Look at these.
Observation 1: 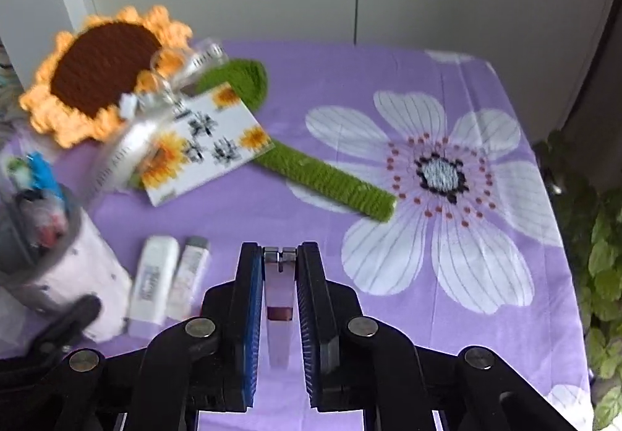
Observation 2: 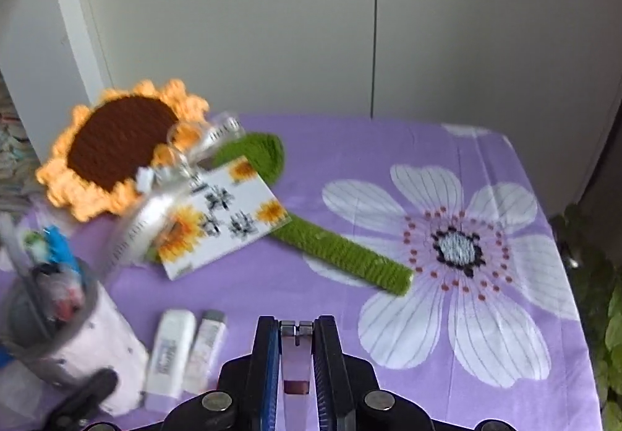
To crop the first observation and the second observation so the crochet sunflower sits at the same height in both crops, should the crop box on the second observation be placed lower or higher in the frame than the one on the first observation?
lower
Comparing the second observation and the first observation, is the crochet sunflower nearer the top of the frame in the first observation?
yes
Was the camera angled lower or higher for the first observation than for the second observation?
lower
